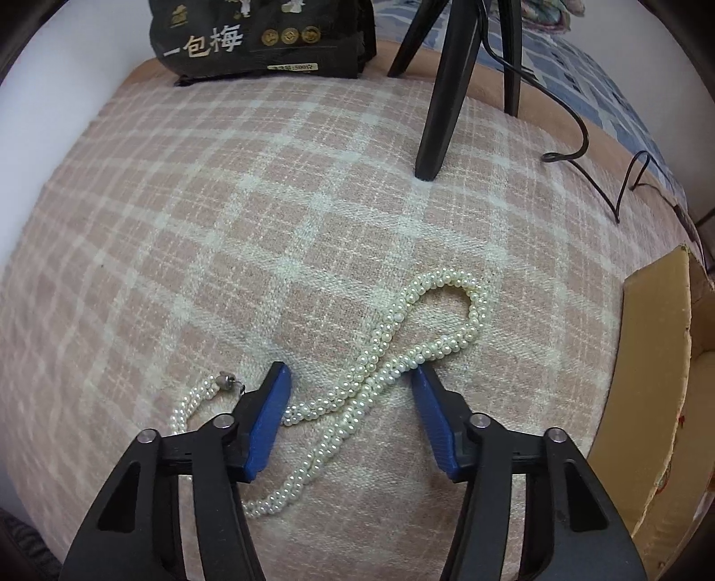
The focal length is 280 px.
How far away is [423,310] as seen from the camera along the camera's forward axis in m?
0.110

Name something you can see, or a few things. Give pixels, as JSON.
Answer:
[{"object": "cable", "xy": [585, 137]}, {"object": "black snack bag", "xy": [264, 35]}, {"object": "cardboard box", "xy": [657, 380]}, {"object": "long white pearl necklace", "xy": [389, 352]}, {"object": "black tripod leg", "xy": [442, 103]}]

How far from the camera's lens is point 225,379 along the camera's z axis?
0.100 meters

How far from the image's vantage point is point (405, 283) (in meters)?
0.114

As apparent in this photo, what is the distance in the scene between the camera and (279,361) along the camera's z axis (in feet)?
0.349

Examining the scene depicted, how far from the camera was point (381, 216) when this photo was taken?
12.5cm

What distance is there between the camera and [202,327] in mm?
111

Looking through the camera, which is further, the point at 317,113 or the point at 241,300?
the point at 317,113

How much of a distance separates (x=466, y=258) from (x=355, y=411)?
0.269ft

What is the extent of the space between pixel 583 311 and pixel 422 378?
0.332 feet

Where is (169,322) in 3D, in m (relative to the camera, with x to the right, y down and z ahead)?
(-0.088, 0.012, 0.112)

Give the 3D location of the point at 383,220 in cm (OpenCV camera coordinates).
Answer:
(1.5, -3.6, 12.5)

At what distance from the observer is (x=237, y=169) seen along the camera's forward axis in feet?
0.454

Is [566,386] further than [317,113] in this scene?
No

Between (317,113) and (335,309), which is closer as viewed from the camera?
(335,309)

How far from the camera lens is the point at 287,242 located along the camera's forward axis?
0.122 meters

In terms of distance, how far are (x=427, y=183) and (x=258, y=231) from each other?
89mm
